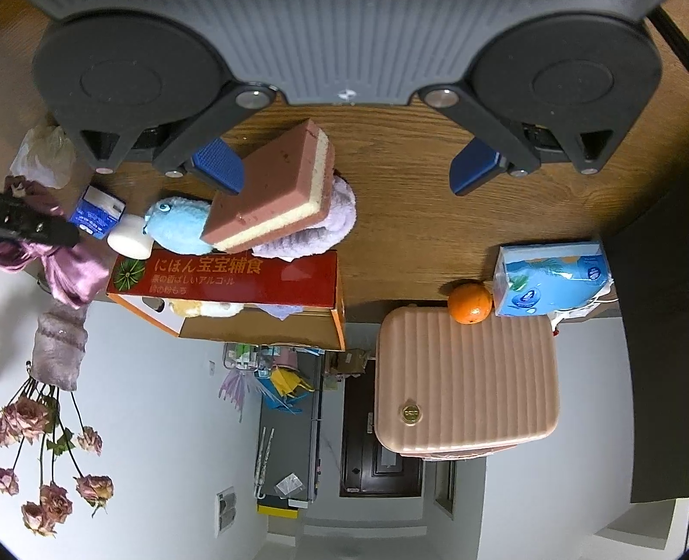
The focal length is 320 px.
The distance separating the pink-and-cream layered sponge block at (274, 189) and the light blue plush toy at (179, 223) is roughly 14.5 cm.
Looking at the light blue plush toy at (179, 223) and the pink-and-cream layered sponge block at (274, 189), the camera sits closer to the pink-and-cream layered sponge block.
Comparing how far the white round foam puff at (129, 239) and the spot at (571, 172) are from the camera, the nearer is the spot at (571, 172).
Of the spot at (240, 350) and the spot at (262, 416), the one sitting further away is the spot at (262, 416).
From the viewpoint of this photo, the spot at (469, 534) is 208.6 cm away.
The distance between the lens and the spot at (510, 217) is 29.4 cm.
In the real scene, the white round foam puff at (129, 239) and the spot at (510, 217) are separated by 41.5 cm, point to point.
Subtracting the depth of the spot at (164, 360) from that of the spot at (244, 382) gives 111.2 cm.
